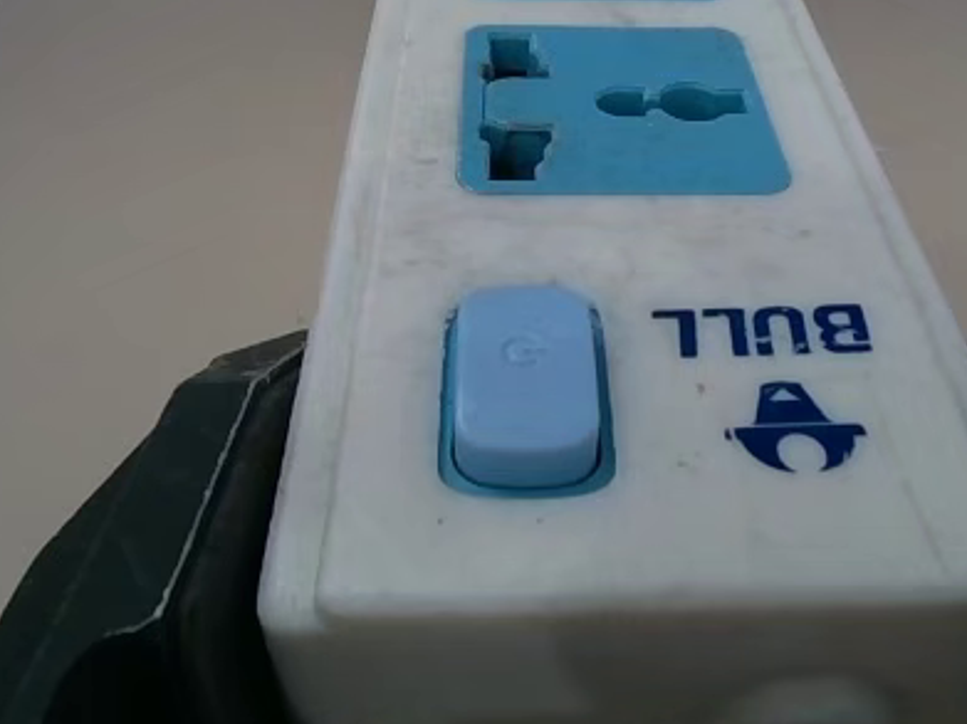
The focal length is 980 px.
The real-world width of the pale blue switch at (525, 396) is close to 11 mm.
